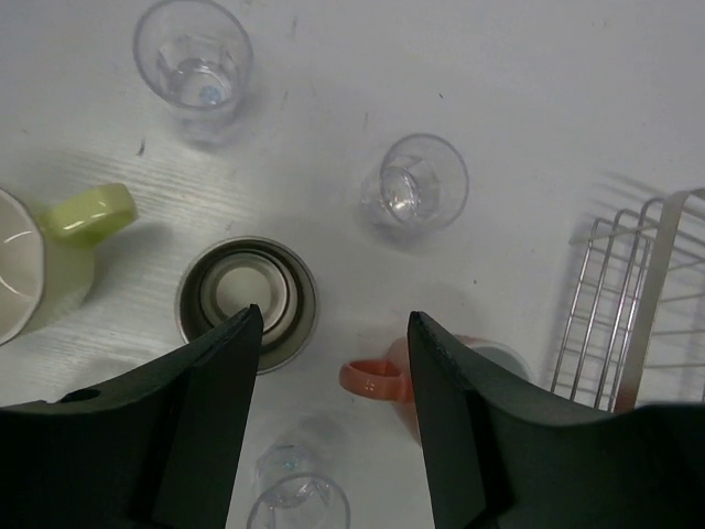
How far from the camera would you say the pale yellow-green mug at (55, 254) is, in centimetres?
In this image, the depth of the pale yellow-green mug at (55, 254) is roughly 20.2 cm.
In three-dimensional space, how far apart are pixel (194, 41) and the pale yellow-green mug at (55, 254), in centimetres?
Pixel (194, 41) and the pale yellow-green mug at (55, 254) are 18.8 cm apart.
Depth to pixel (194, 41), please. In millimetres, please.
The camera is separated from pixel (194, 41) by 305 mm.
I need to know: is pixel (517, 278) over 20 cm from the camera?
Yes.
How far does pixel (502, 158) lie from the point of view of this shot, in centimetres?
Measured from the camera, pixel (502, 158) is 37.6 cm away.
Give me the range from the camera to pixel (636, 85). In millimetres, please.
The distance between the lens and pixel (636, 85) is 416 mm.
